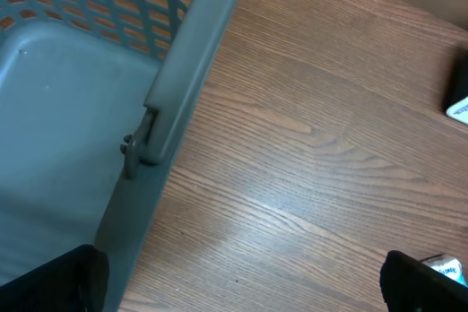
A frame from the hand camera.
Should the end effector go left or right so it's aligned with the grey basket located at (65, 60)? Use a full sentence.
To grasp the grey basket located at (65, 60), the jaws have to slide left.
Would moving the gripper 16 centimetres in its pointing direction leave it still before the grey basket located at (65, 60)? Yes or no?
Yes
